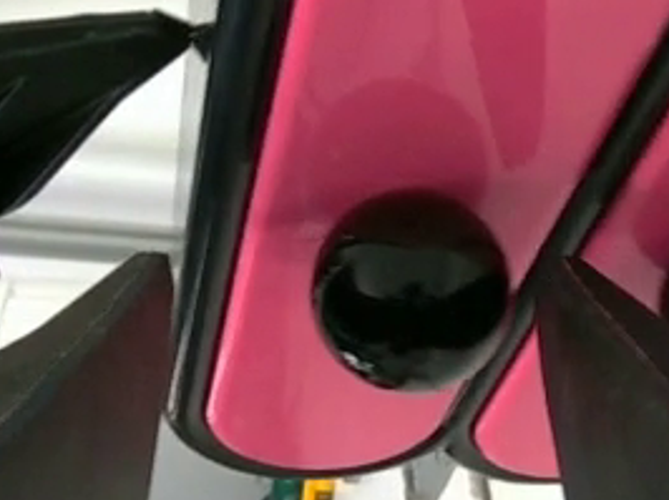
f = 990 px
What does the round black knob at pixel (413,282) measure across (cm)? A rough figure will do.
3 centimetres

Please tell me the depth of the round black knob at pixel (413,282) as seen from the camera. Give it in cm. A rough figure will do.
14 centimetres

